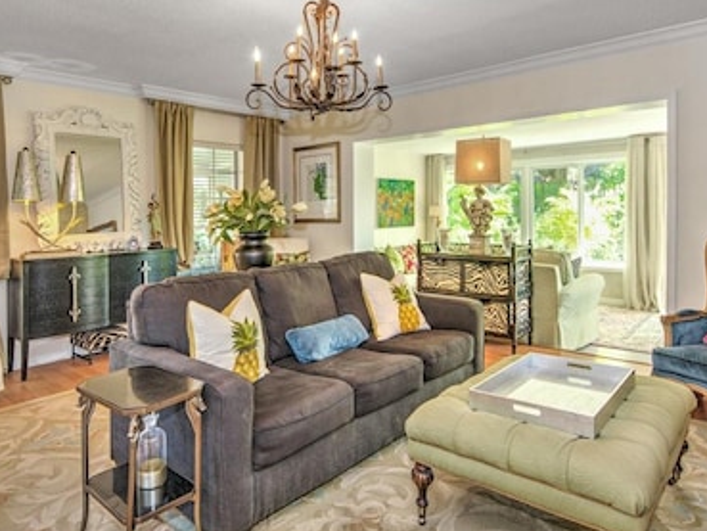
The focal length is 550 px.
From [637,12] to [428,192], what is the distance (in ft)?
17.3

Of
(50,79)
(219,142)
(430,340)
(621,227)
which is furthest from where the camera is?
(621,227)

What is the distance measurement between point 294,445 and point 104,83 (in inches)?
159

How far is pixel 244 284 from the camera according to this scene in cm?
298

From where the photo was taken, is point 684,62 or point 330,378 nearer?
point 330,378

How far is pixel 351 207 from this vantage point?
19.5 ft

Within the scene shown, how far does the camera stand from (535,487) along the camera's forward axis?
195 cm

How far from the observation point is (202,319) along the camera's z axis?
2.51 metres

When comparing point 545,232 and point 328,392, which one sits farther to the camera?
point 545,232

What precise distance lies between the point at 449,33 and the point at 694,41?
169 centimetres

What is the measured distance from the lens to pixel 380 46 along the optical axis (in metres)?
4.00

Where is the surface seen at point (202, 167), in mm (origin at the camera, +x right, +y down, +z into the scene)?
(-1625, -1056, 5808)

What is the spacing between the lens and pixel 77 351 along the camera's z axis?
4.89m

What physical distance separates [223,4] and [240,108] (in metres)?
2.81

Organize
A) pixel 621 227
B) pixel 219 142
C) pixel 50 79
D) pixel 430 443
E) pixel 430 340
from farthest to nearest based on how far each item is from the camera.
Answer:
pixel 621 227 → pixel 219 142 → pixel 50 79 → pixel 430 340 → pixel 430 443

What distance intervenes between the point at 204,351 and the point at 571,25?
3152mm

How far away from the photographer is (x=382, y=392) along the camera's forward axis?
2792 millimetres

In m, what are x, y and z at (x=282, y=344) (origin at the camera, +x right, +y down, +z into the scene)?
(-0.39, 0.43, 3.04)

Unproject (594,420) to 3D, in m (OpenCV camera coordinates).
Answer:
(0.85, 0.55, 1.98)

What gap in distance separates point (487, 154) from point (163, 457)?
3709 mm

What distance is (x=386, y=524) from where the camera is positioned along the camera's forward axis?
7.51 feet

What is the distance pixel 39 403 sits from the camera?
371 cm

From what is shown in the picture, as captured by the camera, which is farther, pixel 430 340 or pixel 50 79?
pixel 50 79
